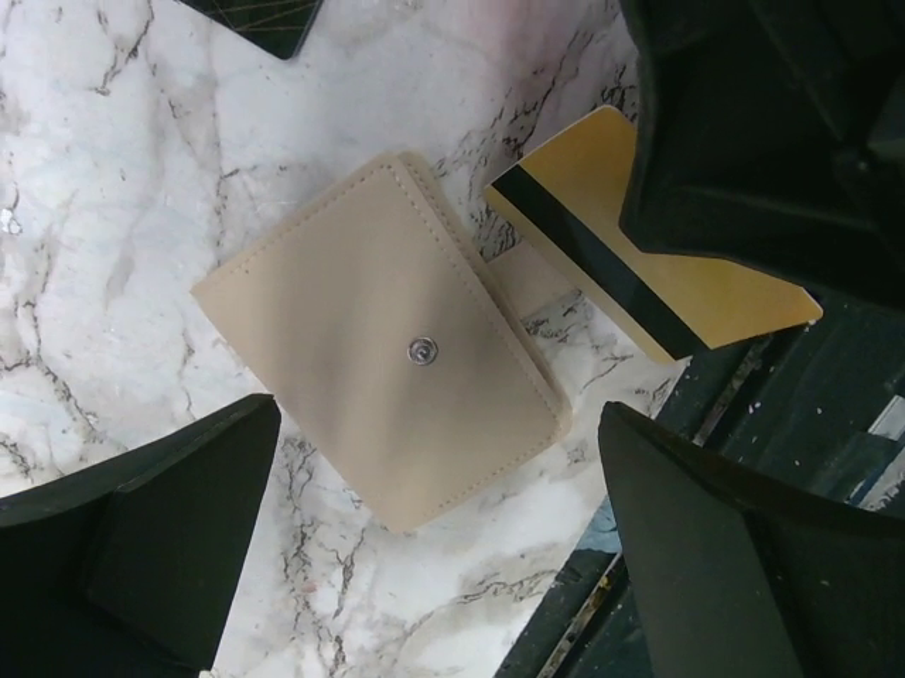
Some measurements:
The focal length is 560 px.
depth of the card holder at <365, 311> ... 161 millimetres.
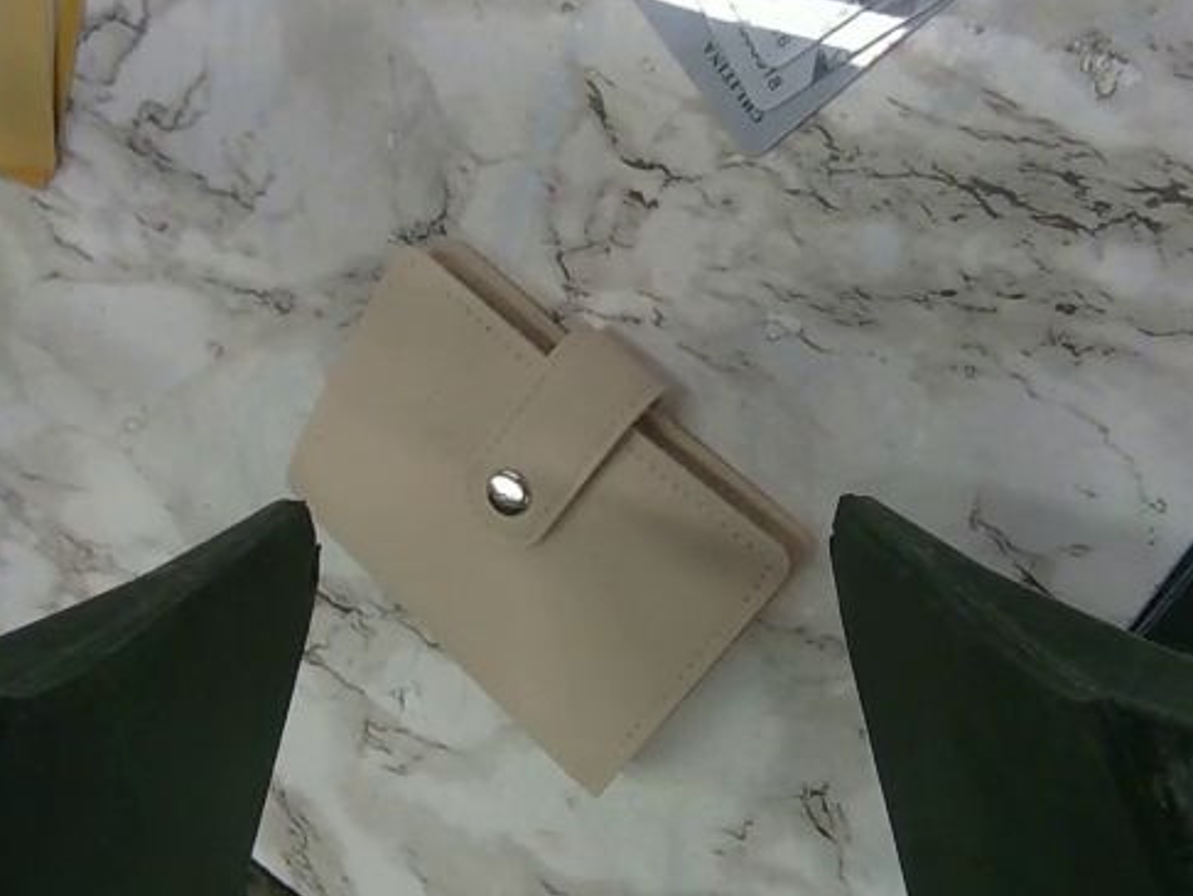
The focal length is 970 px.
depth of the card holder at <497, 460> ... 202 millimetres.
